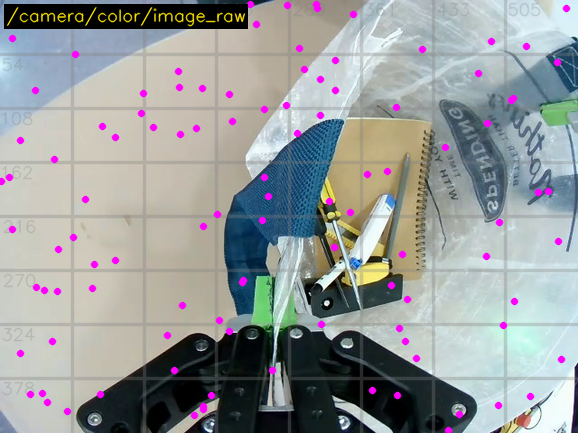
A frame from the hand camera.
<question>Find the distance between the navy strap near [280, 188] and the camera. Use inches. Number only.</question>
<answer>5.5</answer>
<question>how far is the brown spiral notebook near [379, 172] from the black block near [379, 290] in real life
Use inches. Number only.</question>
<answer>3.7</answer>
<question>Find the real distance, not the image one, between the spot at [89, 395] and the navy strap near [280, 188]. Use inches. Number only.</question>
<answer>15.5</answer>
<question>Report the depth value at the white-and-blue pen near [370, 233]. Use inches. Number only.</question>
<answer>9.6</answer>
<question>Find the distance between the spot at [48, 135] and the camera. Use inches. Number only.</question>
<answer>12.7</answer>
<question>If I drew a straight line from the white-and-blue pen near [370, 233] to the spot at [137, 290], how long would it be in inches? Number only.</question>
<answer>10.8</answer>
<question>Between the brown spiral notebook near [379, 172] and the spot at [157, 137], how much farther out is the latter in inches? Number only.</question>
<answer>4.4</answer>
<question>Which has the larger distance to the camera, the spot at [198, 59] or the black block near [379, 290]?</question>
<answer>spot at [198, 59]</answer>
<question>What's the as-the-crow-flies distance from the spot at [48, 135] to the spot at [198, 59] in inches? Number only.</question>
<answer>8.8</answer>
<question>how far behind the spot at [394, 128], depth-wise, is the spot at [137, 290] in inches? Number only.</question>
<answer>4.6</answer>
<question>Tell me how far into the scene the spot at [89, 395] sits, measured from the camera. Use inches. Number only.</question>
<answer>12.9</answer>
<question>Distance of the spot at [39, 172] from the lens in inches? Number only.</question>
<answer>12.6</answer>
